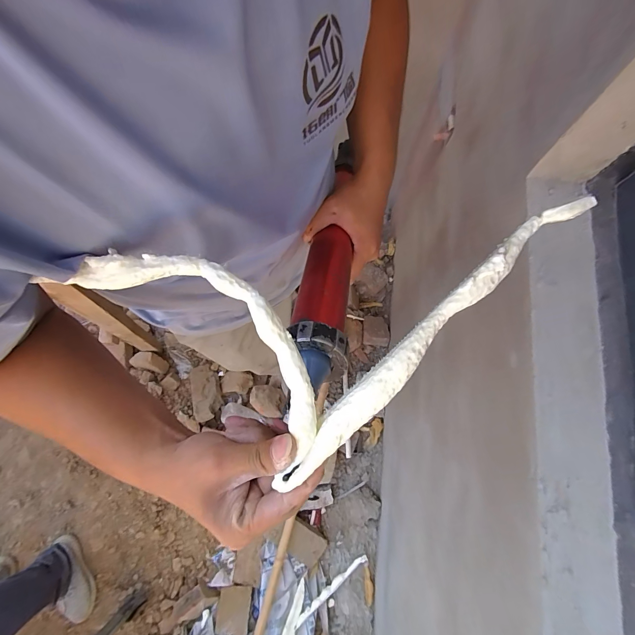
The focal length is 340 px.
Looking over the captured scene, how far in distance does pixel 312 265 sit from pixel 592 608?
1.485 feet

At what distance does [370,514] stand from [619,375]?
1103 mm

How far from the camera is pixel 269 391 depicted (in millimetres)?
1330

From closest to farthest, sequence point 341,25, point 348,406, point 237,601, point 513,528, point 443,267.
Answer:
point 348,406, point 341,25, point 513,528, point 443,267, point 237,601

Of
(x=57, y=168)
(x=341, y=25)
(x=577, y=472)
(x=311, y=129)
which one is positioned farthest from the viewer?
(x=577, y=472)

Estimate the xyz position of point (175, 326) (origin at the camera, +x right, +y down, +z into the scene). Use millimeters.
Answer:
(-231, 15, 547)

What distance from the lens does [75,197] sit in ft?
0.562

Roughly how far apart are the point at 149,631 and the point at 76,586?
307 millimetres

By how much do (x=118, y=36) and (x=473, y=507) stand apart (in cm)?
64.0

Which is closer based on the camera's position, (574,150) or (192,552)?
(574,150)

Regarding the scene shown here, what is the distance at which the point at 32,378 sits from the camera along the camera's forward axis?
29.3 centimetres

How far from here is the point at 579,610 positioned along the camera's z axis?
34.1 cm

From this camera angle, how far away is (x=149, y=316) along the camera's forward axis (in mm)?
537

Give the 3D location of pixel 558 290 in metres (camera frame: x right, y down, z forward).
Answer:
(0.297, -0.033, 0.415)

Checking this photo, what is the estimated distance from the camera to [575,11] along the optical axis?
0.362 m

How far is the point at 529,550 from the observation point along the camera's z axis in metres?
0.365

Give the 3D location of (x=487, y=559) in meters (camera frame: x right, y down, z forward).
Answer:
(0.231, 0.329, 0.458)

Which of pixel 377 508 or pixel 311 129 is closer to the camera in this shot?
pixel 311 129

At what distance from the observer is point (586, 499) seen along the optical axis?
36.0cm

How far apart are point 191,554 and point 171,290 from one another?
1.294m

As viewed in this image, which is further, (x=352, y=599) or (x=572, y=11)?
(x=352, y=599)

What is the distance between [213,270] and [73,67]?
0.352 feet

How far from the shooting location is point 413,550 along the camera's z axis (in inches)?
32.48
